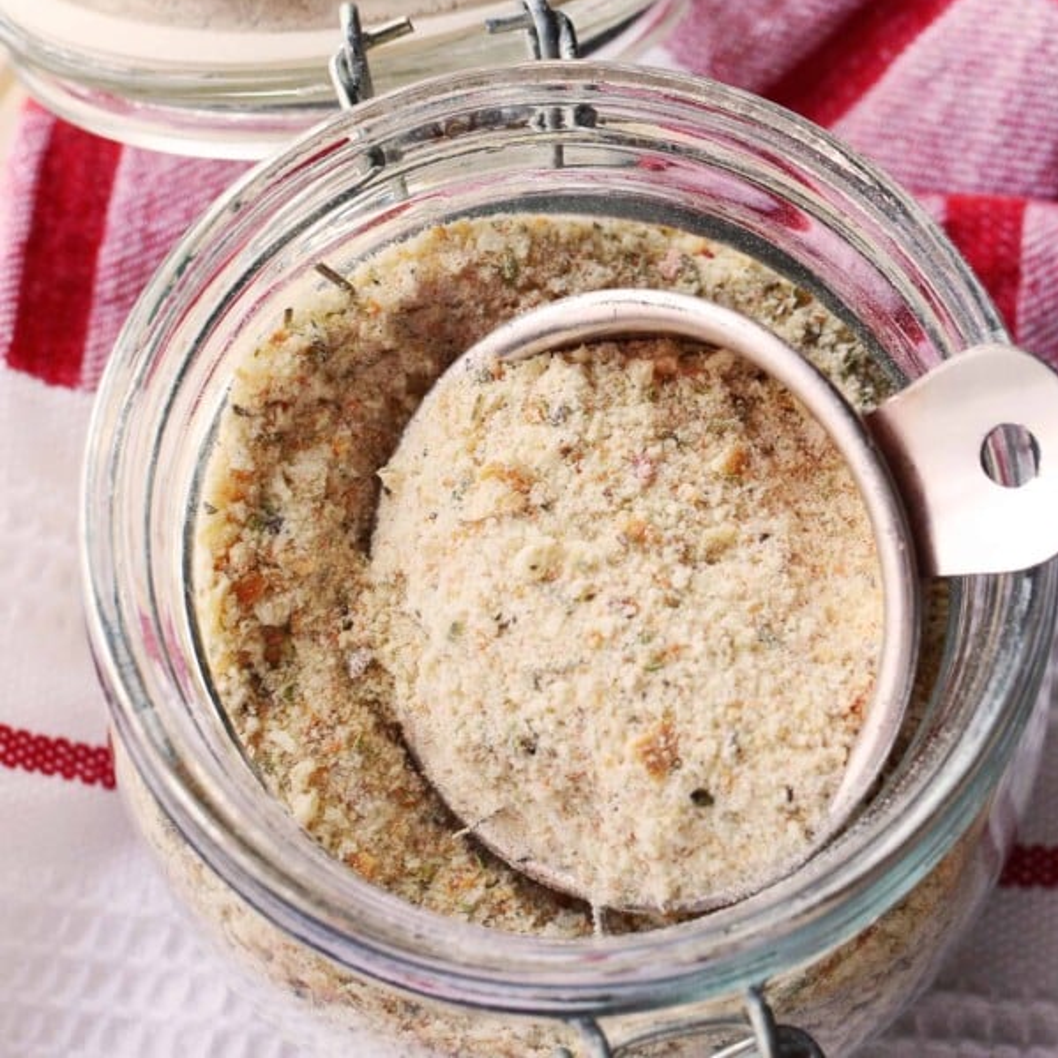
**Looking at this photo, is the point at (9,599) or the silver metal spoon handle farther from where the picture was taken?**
The point at (9,599).

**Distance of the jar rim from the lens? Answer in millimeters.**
238 millimeters.

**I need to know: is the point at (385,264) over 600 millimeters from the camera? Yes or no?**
No.

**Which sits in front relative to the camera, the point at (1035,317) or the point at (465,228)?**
The point at (465,228).

